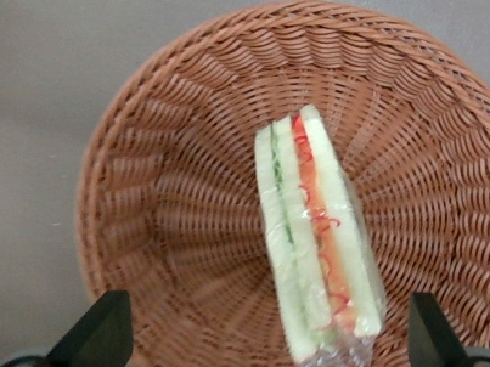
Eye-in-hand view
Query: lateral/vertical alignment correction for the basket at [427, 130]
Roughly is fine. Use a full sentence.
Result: Getting the TCP in line with the basket at [427, 130] takes 10 centimetres to the right and 4 centimetres up.
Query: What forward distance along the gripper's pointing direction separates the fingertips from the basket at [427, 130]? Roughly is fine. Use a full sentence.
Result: Ignoring sideways offset, the basket at [427, 130] is ahead of the fingertips along the gripper's axis by 17 centimetres.
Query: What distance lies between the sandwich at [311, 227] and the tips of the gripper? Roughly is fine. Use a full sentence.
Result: Measured at the fingertips, my distance to the sandwich at [311, 227] is 9 centimetres.
